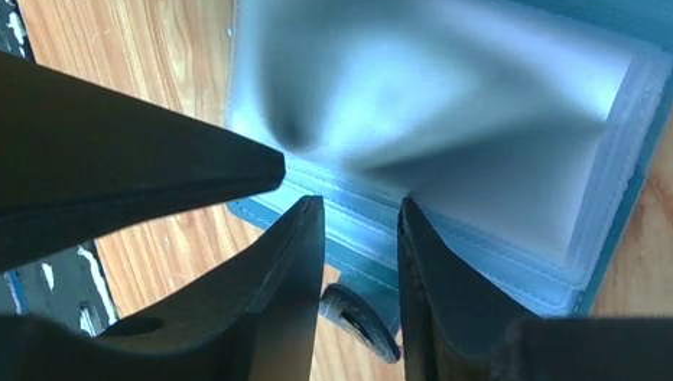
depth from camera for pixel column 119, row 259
24.5 centimeters
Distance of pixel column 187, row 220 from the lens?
21.4 centimeters
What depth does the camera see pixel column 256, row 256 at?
10.6 centimeters
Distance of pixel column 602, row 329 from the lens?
3.3 centimeters
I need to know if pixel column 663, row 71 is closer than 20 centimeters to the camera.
Yes
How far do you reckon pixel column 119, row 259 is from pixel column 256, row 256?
15.6 centimeters
